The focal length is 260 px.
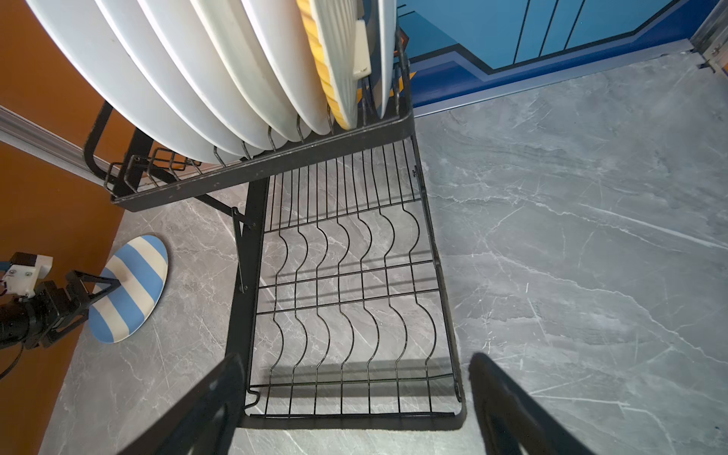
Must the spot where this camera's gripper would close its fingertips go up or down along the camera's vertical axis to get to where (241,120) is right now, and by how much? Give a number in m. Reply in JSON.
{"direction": "up", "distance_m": 0.111}

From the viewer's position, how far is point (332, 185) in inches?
18.37

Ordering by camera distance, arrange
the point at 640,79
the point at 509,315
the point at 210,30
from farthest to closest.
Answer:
the point at 640,79 → the point at 509,315 → the point at 210,30

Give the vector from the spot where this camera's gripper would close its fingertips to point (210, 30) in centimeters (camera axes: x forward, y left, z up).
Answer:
(2.2, 6.8, 13.3)

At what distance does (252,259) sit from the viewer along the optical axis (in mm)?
407

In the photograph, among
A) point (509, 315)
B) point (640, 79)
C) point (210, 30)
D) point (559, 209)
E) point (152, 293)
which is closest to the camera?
point (210, 30)

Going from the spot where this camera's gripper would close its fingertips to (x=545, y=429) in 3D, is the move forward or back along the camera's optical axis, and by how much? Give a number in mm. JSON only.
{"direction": "back", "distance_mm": 33}

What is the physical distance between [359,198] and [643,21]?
489mm

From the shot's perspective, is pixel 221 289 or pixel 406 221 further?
pixel 221 289

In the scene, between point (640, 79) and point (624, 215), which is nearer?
point (624, 215)

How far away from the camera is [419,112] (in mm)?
473

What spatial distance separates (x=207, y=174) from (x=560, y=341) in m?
0.398

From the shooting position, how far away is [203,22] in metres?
0.115

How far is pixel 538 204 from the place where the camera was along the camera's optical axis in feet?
1.156

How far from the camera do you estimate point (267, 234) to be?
476mm

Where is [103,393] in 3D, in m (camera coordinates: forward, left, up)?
(0.459, 0.455, -0.288)

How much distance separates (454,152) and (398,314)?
25.8 cm

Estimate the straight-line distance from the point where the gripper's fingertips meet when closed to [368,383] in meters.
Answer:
0.266

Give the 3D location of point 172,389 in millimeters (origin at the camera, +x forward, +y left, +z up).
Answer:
(421, 303, -258)

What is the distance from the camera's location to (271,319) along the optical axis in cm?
41.1

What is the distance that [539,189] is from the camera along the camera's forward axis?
0.359m

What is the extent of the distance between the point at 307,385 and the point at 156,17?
37.4 centimetres

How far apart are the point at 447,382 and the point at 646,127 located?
1.358ft

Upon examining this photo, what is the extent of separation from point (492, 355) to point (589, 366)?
0.312ft

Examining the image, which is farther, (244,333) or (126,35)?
(244,333)

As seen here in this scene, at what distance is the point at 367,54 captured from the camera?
168 mm

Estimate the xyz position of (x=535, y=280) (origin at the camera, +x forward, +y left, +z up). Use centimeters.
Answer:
(32.2, -22.7, -6.9)
